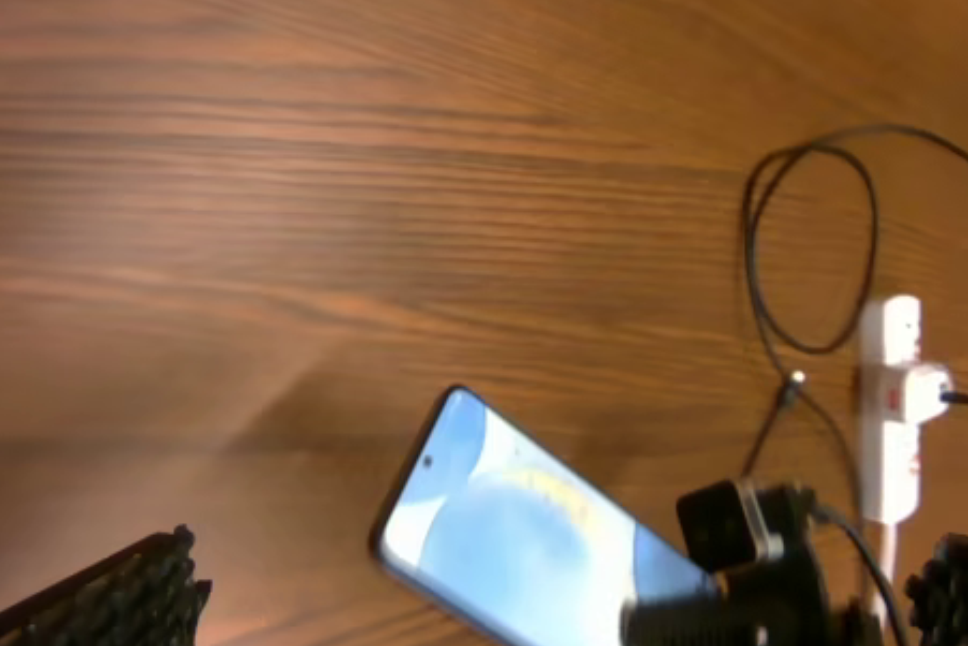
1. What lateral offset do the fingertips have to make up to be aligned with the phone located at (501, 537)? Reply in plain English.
For the fingers to line up with the phone located at (501, 537), the hand should shift 0.5 inches to the left.
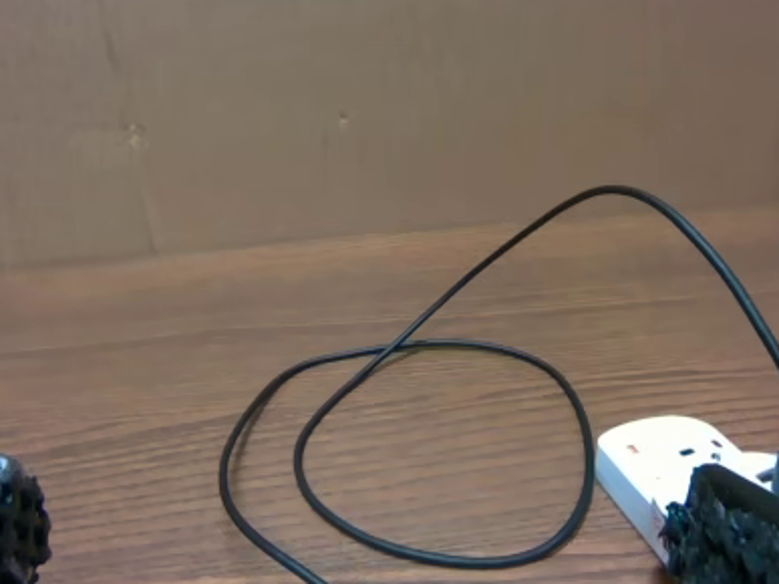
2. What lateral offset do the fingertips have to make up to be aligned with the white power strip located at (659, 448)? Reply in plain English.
For the fingers to line up with the white power strip located at (659, 448), the hand should shift 5.6 inches to the right.
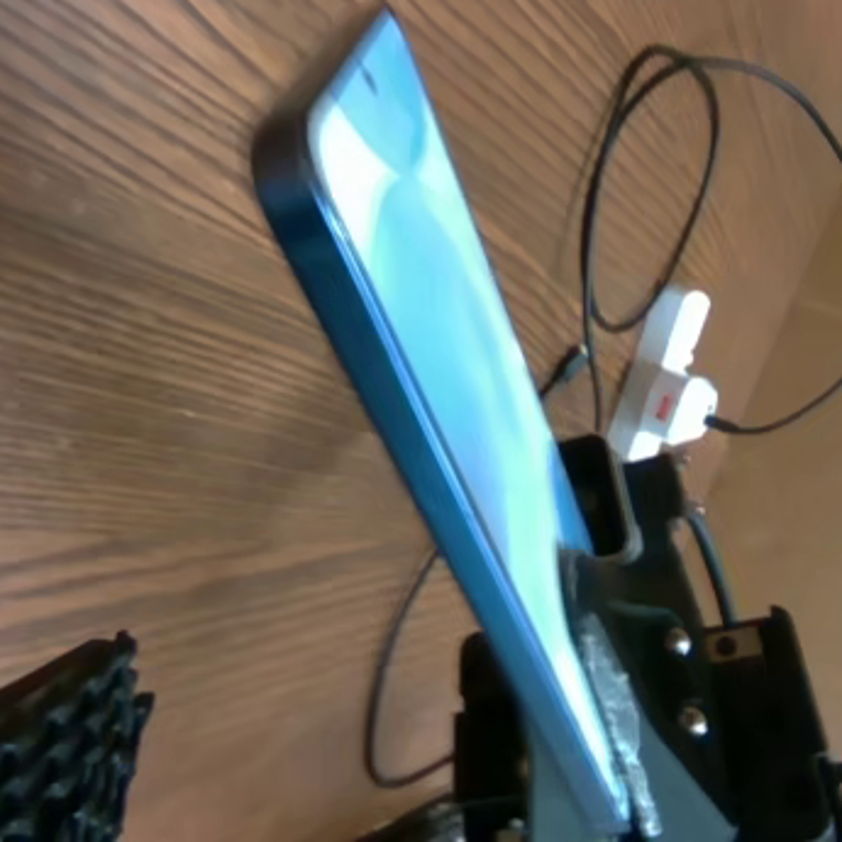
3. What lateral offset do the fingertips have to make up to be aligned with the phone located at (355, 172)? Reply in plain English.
For the fingers to line up with the phone located at (355, 172), the hand should shift 0.6 inches to the left.
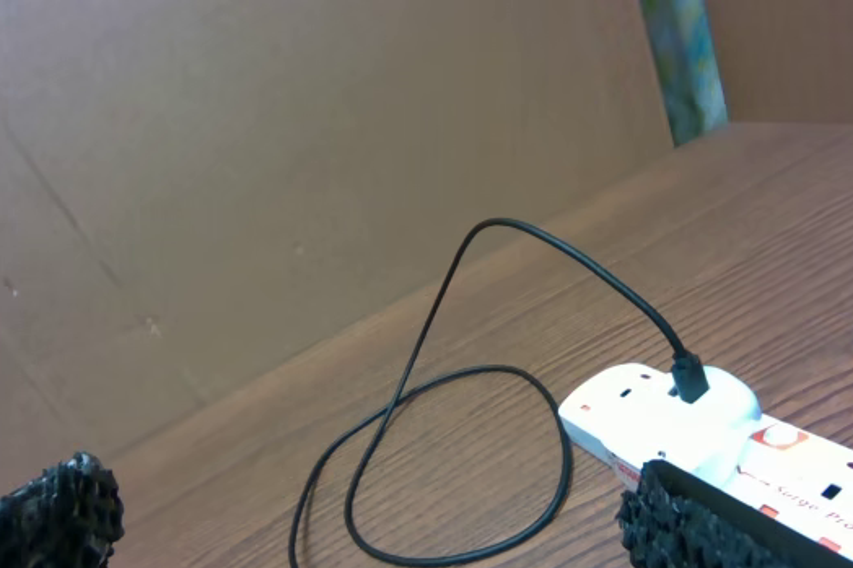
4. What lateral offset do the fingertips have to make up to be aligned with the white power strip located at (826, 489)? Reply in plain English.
For the fingers to line up with the white power strip located at (826, 489), the hand should shift 7.3 inches to the right.
